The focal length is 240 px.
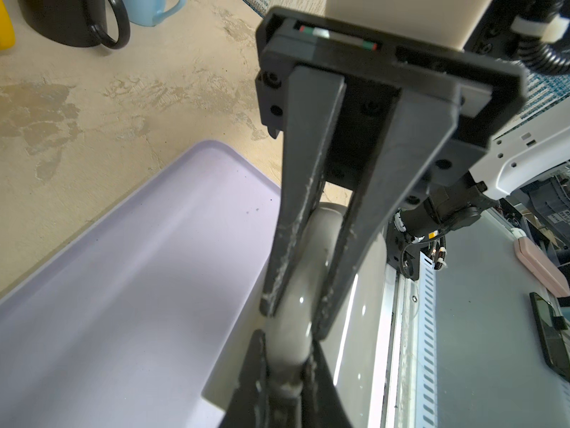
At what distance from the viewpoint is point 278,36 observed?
8.5 centimetres

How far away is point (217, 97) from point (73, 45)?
17.1 cm

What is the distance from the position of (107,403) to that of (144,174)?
19.3 cm

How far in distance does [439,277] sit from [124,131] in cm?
52.0

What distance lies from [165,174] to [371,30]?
252 mm

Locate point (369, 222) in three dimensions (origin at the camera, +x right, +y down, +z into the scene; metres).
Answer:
(0.029, 0.002, 0.080)

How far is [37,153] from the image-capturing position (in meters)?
0.232

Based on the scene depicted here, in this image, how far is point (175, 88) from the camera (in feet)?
1.125

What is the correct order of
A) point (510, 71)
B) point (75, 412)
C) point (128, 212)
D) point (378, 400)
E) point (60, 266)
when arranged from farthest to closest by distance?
point (378, 400) > point (128, 212) > point (60, 266) > point (75, 412) > point (510, 71)

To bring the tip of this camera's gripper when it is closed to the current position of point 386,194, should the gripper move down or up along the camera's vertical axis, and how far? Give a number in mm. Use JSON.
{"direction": "up", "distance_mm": 54}

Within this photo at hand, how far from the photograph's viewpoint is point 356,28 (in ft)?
0.276

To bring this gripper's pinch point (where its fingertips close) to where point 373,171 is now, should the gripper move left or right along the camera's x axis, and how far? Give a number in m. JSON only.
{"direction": "right", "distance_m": 0.026}

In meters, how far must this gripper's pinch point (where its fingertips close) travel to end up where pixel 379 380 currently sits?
0.261

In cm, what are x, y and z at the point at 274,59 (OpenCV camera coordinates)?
(-0.3, -5.2, 8.5)

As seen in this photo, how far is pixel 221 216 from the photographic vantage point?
0.285 metres

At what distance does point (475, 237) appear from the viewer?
548 millimetres

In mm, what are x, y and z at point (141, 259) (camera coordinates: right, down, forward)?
(-133, 39, 231)

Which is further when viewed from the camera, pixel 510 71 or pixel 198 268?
pixel 198 268

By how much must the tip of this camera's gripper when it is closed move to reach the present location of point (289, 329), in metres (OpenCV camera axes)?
(-0.002, -0.014, -0.019)

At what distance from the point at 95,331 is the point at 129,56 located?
12.72 inches

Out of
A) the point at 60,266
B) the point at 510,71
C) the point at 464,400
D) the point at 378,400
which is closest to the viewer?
the point at 510,71

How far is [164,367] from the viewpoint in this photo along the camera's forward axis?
0.667 feet

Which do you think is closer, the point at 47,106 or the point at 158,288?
the point at 158,288

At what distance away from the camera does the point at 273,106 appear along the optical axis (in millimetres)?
106

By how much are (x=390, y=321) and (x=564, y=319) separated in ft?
1.788

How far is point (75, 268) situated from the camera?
0.206m

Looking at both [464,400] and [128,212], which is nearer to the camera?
[128,212]
